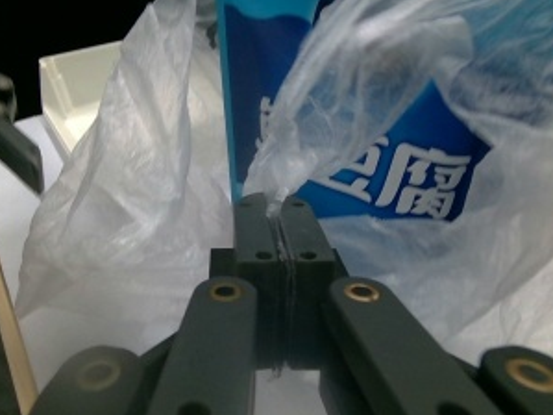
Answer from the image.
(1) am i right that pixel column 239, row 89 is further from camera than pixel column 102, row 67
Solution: No.
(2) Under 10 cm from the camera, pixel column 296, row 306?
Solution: Yes.
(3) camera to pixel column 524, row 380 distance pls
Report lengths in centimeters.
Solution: Around 5.6 cm.
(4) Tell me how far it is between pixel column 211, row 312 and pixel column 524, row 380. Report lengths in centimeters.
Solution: Around 4.4 cm.
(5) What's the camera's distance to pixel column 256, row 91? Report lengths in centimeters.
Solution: Around 23.2 cm.
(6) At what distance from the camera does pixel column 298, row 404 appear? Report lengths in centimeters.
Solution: Around 25.1 cm.
